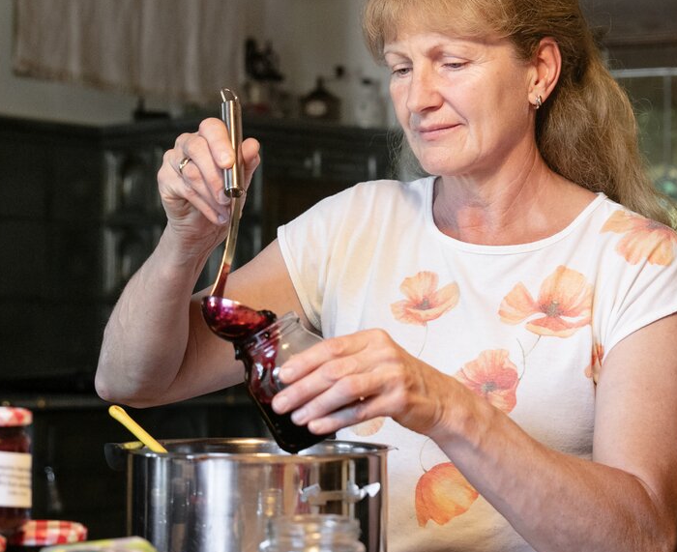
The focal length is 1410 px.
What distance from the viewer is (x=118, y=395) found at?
1750 mm

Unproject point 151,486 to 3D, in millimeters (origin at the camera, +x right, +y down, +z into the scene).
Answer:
(-148, 167, 1125)

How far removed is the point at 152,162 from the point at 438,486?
450cm

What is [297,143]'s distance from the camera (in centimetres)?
584

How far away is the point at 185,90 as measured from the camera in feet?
19.6

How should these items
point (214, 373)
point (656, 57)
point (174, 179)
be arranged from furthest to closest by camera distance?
1. point (656, 57)
2. point (214, 373)
3. point (174, 179)

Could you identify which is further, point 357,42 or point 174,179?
point 357,42

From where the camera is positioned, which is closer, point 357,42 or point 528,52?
point 528,52

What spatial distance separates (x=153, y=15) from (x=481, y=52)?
4.43 metres

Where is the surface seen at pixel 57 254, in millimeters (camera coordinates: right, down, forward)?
(-1202, -91, 6050)

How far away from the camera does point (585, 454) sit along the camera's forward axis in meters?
1.65

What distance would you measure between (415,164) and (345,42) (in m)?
4.68

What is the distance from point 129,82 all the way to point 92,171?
1.63 feet

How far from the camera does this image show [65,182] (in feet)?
19.8

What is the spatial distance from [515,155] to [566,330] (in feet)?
0.82

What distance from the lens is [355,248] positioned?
1.79 meters

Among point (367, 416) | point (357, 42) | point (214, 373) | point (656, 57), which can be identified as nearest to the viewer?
point (367, 416)

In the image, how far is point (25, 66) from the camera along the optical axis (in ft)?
17.9

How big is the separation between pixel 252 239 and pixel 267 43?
1.08 m

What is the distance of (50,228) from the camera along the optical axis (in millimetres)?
6029

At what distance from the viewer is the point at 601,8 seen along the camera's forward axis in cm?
547

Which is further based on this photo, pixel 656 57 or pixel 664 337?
pixel 656 57

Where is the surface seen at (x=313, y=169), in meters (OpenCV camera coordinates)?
(-0.10, -0.44, 5.88)
